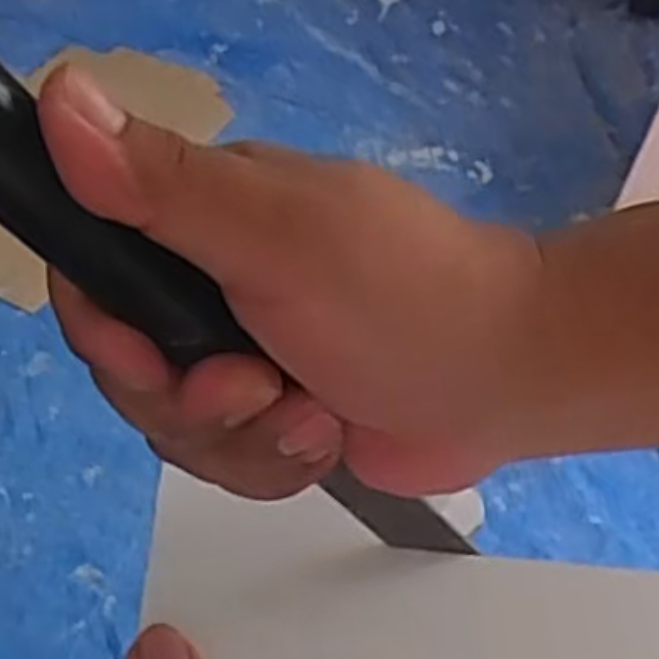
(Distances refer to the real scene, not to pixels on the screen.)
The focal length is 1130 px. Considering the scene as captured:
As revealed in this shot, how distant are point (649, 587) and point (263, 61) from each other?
1.478m

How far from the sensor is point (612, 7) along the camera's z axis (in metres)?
1.976

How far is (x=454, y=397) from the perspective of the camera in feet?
0.840

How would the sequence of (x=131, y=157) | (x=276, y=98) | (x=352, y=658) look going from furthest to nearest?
(x=276, y=98), (x=352, y=658), (x=131, y=157)

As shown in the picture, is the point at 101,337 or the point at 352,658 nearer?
the point at 101,337

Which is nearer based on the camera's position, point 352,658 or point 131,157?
point 131,157

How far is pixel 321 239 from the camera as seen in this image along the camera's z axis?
0.236m

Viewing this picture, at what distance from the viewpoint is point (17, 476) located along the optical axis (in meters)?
1.122

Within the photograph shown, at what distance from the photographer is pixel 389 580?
326 millimetres

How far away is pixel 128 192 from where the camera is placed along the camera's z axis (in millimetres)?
230

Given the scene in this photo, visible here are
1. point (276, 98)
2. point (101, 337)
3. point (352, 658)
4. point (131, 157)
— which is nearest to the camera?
point (131, 157)

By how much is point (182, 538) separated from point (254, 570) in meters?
0.023

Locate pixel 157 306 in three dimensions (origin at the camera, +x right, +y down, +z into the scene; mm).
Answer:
(-39, -5, 256)

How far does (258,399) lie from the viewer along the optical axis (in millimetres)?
265

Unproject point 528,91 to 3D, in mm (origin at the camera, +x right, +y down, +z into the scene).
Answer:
(292, -352, 1730)

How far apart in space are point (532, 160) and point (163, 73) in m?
0.541

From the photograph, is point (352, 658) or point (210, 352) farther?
point (352, 658)

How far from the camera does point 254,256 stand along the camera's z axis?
0.235 metres

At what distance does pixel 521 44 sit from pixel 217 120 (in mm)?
547

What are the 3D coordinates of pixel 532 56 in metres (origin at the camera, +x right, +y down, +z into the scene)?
(0.314, -0.428, 1.833)

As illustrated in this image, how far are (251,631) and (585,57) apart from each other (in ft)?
5.499

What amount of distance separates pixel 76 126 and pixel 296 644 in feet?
0.529

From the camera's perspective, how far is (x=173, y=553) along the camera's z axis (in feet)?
1.037
